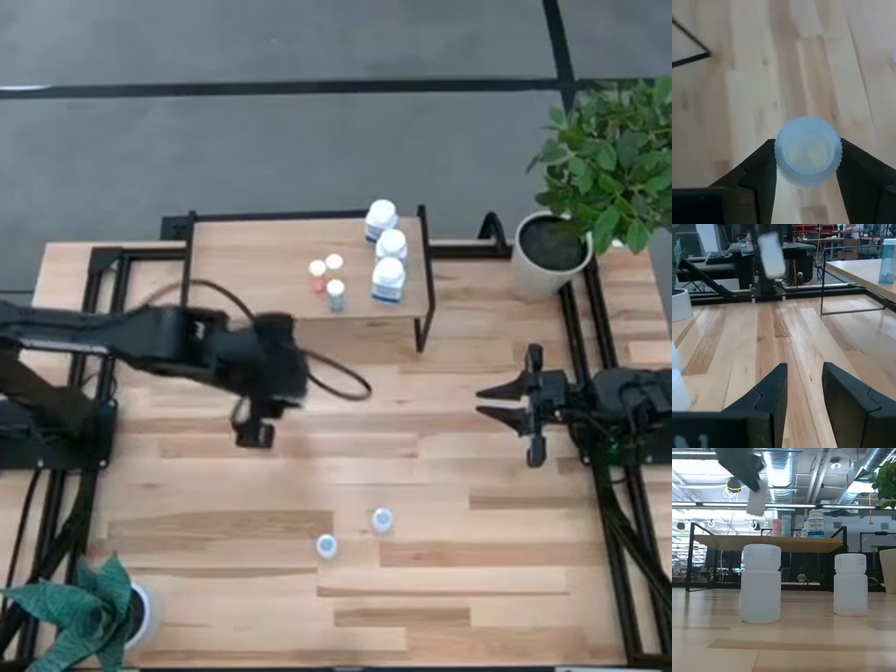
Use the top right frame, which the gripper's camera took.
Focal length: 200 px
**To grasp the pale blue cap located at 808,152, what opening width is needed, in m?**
~0.030 meters

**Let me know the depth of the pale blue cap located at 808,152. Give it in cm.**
~8.6 centimeters

